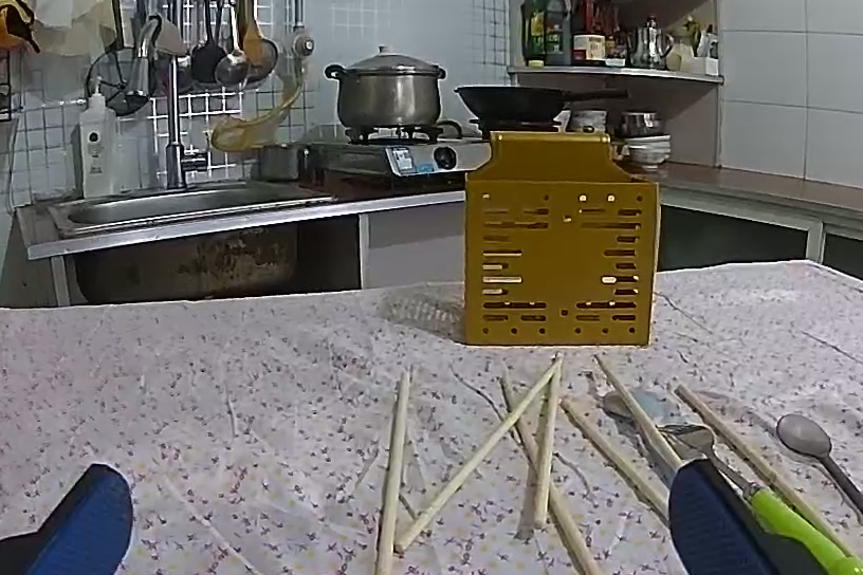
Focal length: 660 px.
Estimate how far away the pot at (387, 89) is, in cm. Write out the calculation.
Real size ≈ 23.3 cm
Edge pixels: (338, 91), (438, 84)
Size in pixels = sqrt((438 - 338)^2 + (91 - 84)^2) = 100 px
Depth = focal length * real size / size in pixels = 660 * 23.3 / 100 = 153.8 cm
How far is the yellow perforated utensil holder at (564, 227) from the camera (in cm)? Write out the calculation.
Real size ≈ 15.2 cm
Edge pixels: (465, 237), (657, 241)
Size in pixels = sqrt((657 - 465)^2 + (241 - 237)^2) = 192 px
Depth = focal length * real size / size in pixels = 660 * 15.2 / 192 = 52.2 cm
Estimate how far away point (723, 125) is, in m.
2.017
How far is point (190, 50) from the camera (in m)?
1.422
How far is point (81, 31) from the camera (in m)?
1.232
